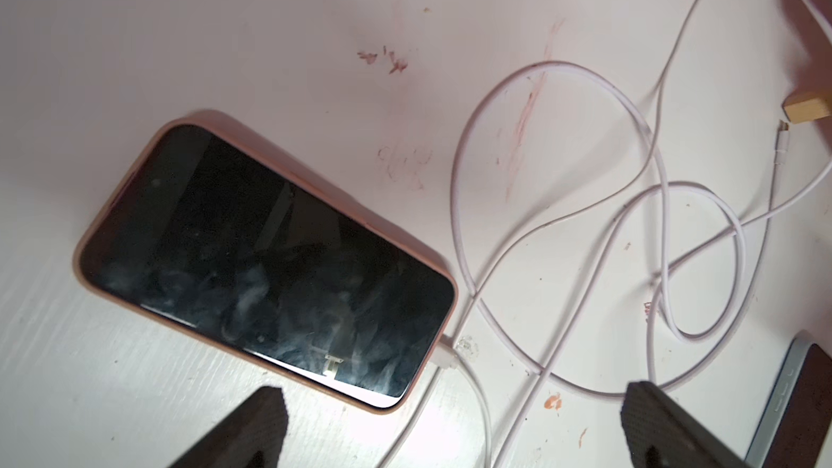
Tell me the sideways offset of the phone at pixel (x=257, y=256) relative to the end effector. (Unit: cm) left 8.9 cm
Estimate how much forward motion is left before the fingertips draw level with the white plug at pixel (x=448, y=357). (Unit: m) 0.072 m
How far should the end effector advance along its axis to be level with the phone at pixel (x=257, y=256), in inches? 2.7 in
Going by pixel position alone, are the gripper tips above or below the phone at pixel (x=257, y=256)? below
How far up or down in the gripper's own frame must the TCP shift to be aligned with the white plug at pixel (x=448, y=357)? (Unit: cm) down 7.0 cm
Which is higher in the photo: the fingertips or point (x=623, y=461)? the fingertips
